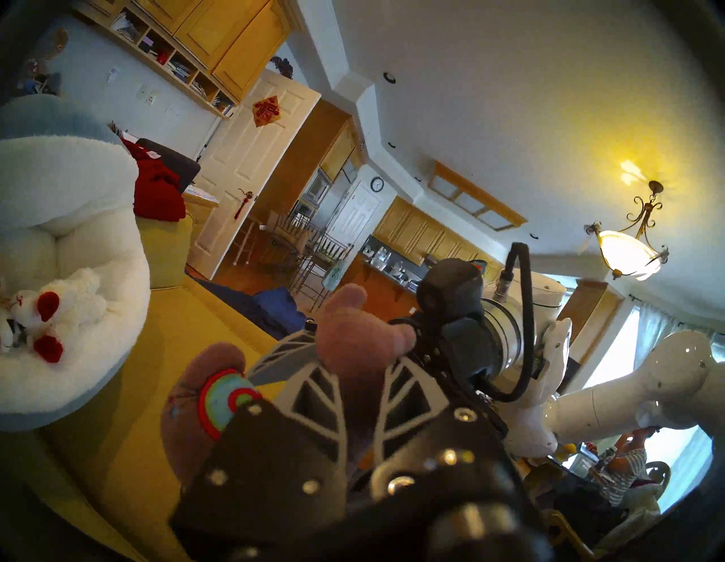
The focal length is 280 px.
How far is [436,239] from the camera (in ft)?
17.906

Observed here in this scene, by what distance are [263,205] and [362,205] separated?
2.394 m

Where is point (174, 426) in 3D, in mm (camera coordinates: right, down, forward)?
(-67, 52, 87)

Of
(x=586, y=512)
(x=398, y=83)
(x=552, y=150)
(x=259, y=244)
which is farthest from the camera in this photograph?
(x=259, y=244)

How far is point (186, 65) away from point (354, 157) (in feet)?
10.544

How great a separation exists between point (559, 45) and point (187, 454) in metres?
2.223

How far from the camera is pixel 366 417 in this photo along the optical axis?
102 mm

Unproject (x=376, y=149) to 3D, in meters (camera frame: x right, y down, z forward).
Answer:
(0.264, -2.244, 4.625)

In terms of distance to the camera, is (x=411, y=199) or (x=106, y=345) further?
(x=411, y=199)

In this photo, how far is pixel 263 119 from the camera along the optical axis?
236.8 centimetres

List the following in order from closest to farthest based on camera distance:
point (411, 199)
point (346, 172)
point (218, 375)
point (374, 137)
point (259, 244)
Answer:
1. point (218, 375)
2. point (259, 244)
3. point (374, 137)
4. point (346, 172)
5. point (411, 199)

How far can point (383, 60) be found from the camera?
8.032 ft

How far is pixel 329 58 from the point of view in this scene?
100.07 inches

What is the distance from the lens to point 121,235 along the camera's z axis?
0.428 meters

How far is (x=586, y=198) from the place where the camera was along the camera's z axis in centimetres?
244.7

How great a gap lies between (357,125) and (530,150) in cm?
227.2

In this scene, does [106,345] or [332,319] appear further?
[106,345]

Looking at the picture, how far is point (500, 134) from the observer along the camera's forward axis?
2.487m

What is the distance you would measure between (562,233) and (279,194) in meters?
3.852

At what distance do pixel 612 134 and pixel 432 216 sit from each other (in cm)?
389.9

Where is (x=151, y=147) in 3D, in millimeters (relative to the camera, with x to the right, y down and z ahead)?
(-941, -595, 1072)

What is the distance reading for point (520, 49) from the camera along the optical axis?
4.804 ft

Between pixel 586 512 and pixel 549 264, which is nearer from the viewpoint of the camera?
pixel 586 512
